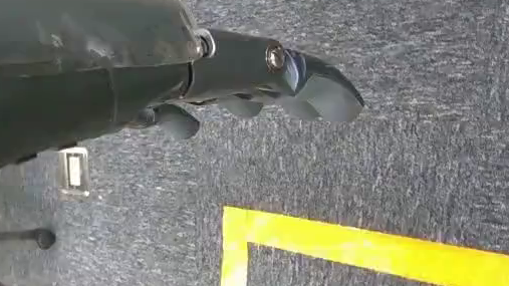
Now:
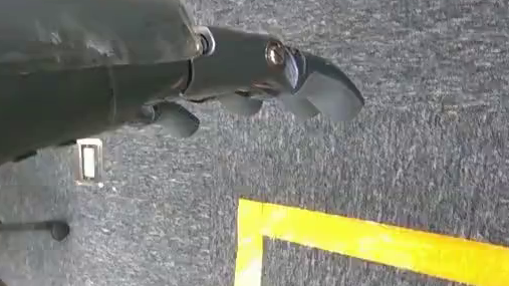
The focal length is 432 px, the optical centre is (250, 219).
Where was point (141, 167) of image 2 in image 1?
[126, 175]
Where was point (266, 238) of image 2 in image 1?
[251, 244]
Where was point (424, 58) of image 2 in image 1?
[399, 69]
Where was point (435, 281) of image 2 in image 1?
[414, 284]
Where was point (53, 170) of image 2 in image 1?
[39, 178]
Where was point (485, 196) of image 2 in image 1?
[459, 201]
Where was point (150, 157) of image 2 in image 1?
[135, 165]
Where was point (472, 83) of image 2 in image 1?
[445, 94]
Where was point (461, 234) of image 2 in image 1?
[438, 238]
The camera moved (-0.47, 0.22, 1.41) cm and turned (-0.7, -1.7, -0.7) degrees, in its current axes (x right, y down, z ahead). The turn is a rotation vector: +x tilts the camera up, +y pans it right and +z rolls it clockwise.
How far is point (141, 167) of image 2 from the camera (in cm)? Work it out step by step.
Match in image 1: (126, 175)
Lens distortion: small
Corrected for the turn = (126, 175) rotated by (0.7, 1.7, 0.7) degrees = (140, 169)
Parallax in y = 169 - 167 = 2 px, too small to triangulate
Estimated depth ≈ 88.6 cm
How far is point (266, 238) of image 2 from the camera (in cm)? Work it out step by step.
Match in image 1: (251, 244)
Lens distortion: small
Corrected for the turn = (251, 244) rotated by (0.7, 1.7, 0.7) degrees = (264, 239)
Parallax in x = 264 - 266 = -2 px, too small to triangulate
Estimated depth ≈ 72.4 cm
